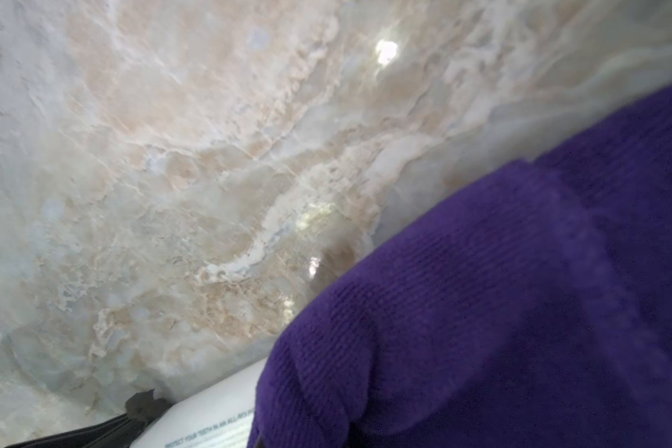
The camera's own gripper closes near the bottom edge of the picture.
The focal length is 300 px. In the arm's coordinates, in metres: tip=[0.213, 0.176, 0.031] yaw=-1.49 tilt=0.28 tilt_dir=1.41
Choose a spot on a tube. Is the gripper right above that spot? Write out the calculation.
Tube: pixel (201, 437)
Where the gripper would land: (338, 368)
Offset right in the picture ~ -0.049 m
Offset up in the picture ~ -0.025 m
Picture right, in the arm's axes = (cos(yaw), sin(yaw)) = (cos(-1.49), sin(-1.49)) = (0.081, -0.997)
Picture up, in the arm's axes = (-sin(yaw), cos(yaw)) = (0.997, 0.081)
Move = offset right * picture right + offset up * picture up = -0.049 * (0.081, -0.997) + (-0.025) * (0.997, 0.081) = (-0.029, 0.047) m
Goal = tip + move = (0.213, 0.176) + (-0.029, 0.047) = (0.184, 0.223) m
Distance to move = sqrt((-0.029)**2 + 0.047**2) = 0.055 m
Lined up (within 0.02 m)? 0.055 >= 0.02, so no
